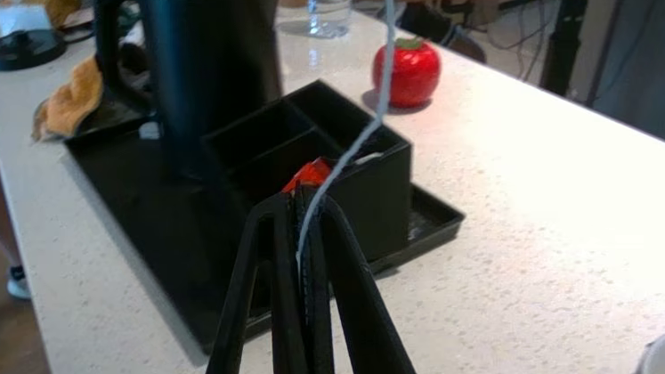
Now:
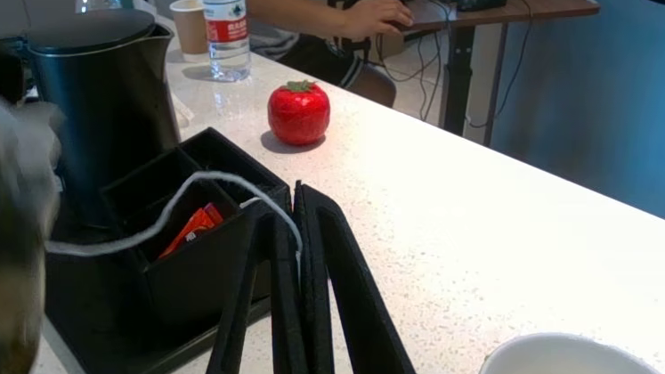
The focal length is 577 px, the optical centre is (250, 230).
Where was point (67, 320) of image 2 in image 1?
[166, 268]
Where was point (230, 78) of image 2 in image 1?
[328, 34]
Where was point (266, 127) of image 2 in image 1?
[368, 86]
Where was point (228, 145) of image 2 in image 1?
[339, 99]
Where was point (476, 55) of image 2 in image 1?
[587, 25]
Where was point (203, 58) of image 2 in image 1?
[300, 12]
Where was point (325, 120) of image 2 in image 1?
[434, 82]
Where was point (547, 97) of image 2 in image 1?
[663, 75]
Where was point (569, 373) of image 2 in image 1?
out of view
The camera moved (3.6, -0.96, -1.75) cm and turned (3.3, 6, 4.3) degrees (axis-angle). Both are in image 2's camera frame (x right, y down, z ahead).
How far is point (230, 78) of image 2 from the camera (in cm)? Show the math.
Match in image 1: (328, 34)
Lens distortion: small
Without the rotation = (328, 34) rotated by (-3.3, -6, -4.3) degrees = (253, 69)
Parallax in x = 253 - 230 = 23 px
Pixels from centre = 253 - 250 = 3 px
Depth = (focal length * move right - pixels from centre * move ahead) / parallax = (577 * 3.6 - 3 * (-1.75)) / 23 = (2077.2 - (-5.25)) / 23 = 2082.45 / 23 = 90.5 cm
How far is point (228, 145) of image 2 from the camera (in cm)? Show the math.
Match in image 1: (339, 99)
Lens distortion: small
Without the rotation = (339, 99) rotated by (-3.3, -6, -4.3) degrees = (269, 131)
Parallax in x = 269 - 228 = 41 px
Pixels from centre = 269 - 250 = 19 px
Depth = (focal length * move right - pixels from centre * move ahead) / parallax = (577 * 3.6 - 19 * (-1.75)) / 41 = (2077.2 - (-33.25)) / 41 = 2110.45 / 41 = 51.5 cm
